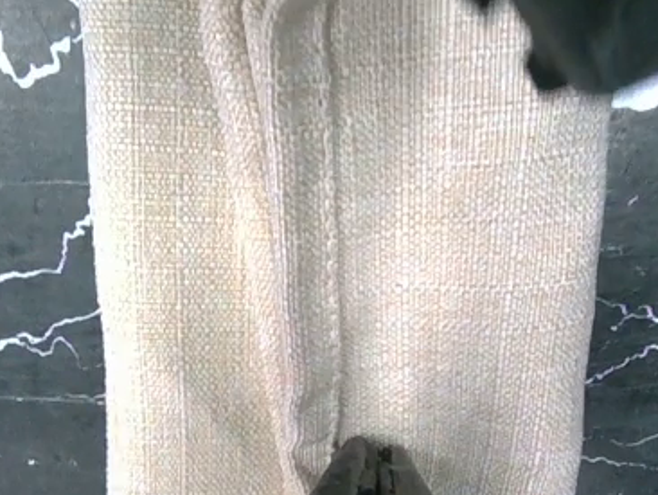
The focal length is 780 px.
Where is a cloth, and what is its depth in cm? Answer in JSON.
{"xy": [347, 184], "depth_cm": 12.6}
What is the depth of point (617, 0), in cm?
4.5
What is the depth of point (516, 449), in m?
0.139
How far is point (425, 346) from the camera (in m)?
0.133
